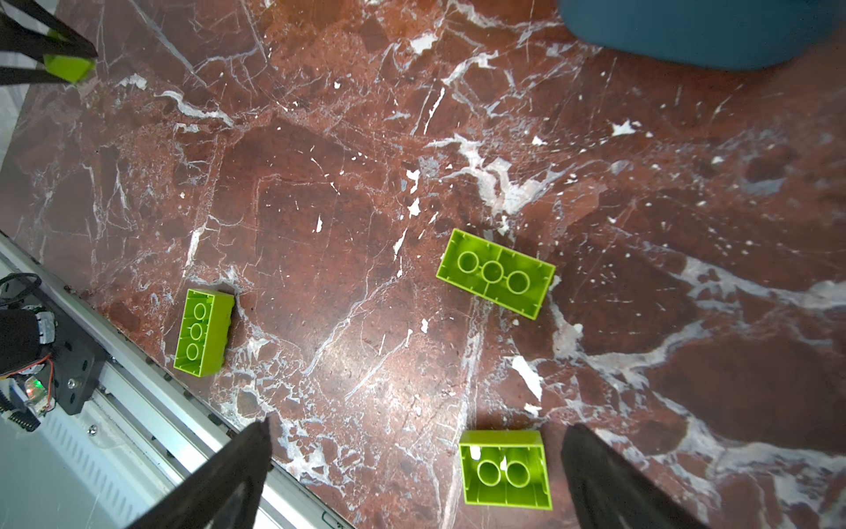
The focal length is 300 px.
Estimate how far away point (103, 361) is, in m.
0.313
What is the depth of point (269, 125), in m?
0.274
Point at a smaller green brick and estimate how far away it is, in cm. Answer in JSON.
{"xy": [486, 269], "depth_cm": 18.7}
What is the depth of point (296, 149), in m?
0.263
